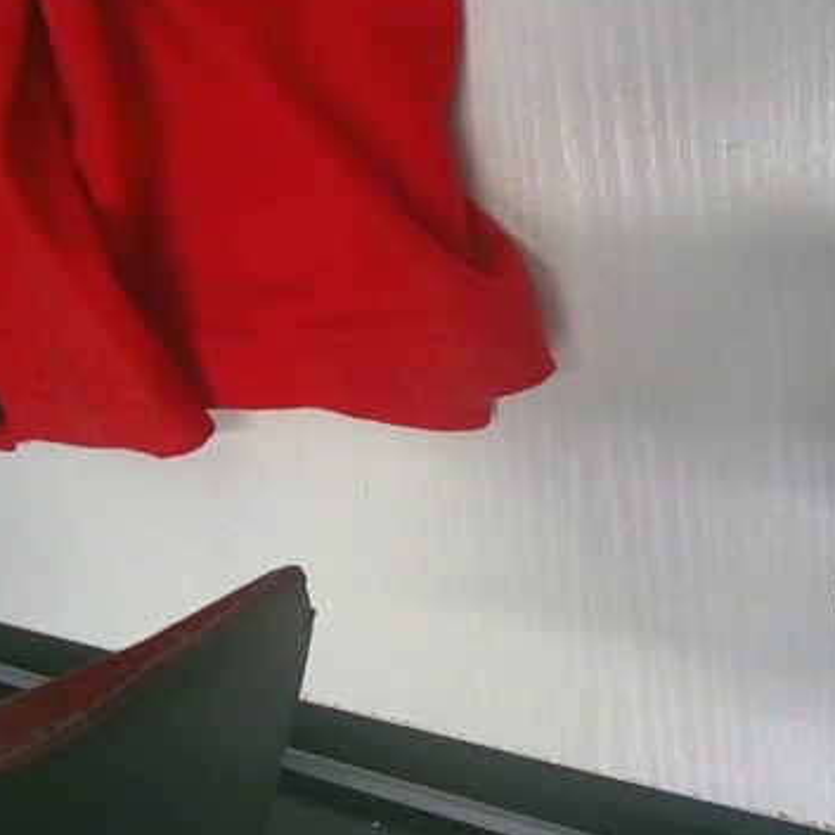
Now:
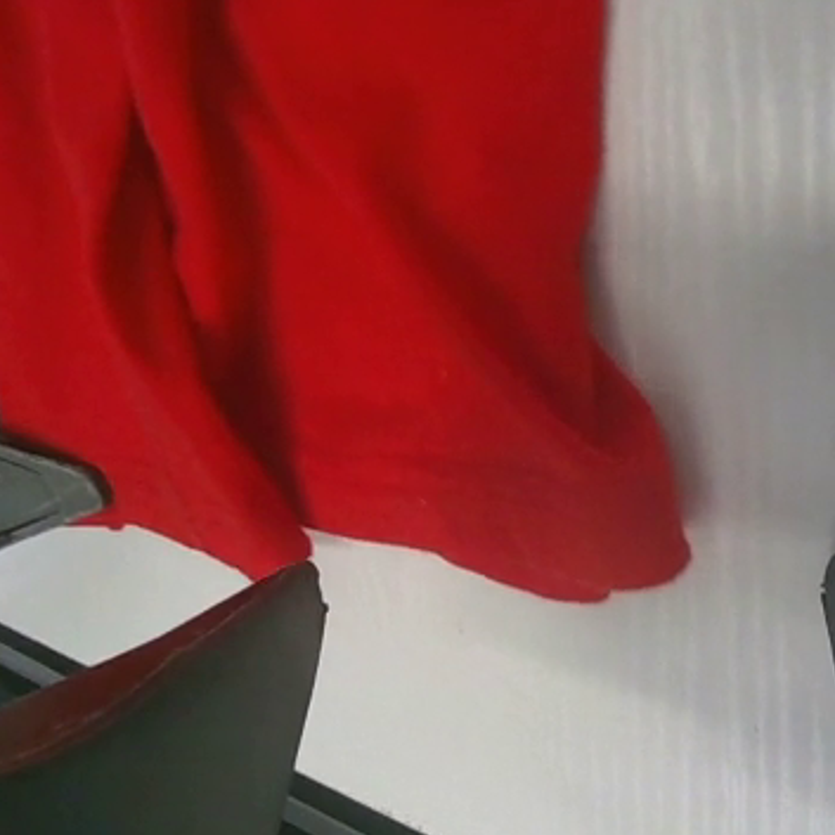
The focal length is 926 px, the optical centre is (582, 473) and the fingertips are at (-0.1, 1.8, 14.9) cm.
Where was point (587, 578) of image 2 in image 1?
[471, 396]
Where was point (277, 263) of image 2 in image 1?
[174, 153]
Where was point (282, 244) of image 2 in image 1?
[178, 133]
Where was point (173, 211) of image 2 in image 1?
[71, 103]
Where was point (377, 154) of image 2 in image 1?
[268, 36]
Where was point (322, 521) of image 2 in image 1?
[225, 399]
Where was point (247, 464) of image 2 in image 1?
[153, 345]
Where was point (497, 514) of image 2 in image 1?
[391, 356]
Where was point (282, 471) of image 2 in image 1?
[185, 355]
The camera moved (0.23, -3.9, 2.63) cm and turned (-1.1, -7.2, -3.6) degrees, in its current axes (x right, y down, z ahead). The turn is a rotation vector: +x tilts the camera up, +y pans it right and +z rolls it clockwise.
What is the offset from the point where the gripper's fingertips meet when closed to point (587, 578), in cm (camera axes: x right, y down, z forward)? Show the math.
In image 1: (471, 396)
Lens distortion: small
With the camera's turn undone = (471, 396) rotated by (1.1, 7.2, 3.6) degrees = (593, 375)
Disparity in y = 375 - 578 = -203 px
Pixels from centre = 375 - 473 = -98 px
Depth = (focal length · move down - pixels from centre · move ahead) / disparity = (926 · (-3.9) - (-98) · 2.63) / (-203) = (-3611.4 - (-257.74)) / (-203) = -3353.66 / (-203) = 16.5 cm
Right of the camera = (x - centre x) · depth / focal length = (587 - 582) · 16.5 / 926 = 0.1 cm
Down from the camera = (y - centre y) · depth / focal length = (578 - 473) · 16.5 / 926 = 1.9 cm
Offset = (right, down, depth) - fingertips = (0.1, 1.9, 16.5) - (-0.1, 1.8, 14.9) = (0.2, 0.1, 1.6) cm
Would the fingertips close on that exact spot? maybe
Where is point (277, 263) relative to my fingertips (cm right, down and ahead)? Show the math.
In image 1: (174, 153)
Lens distortion: small
With the camera's turn undone = (174, 153) rotated by (1.1, 7.2, 3.6) degrees = (324, 127)
Disparity in y = 127 - 263 = -136 px
Pixels from centre = 127 - 473 = -346 px
Depth = (focal length · move down - pixels from centre · move ahead) / disparity = (926 · (-3.9) - (-346) · 2.63) / (-136) = (-3611.4 - (-909.98)) / (-136) = -2701.42 / (-136) = 19.9 cm
Right of the camera = (x - centre x) · depth / focal length = (277 - 582) · 19.9 / 926 = -6.6 cm
Down from the camera = (y - centre y) · depth / focal length = (263 - 473) · 19.9 / 926 = -4.5 cm
Offset = (right, down, depth) - fingertips = (-6.6, -4.5, 19.9) - (-0.1, 1.8, 14.9) = (-6.5, -6.3, 5.0) cm
Would the fingertips close on that exact spot? no
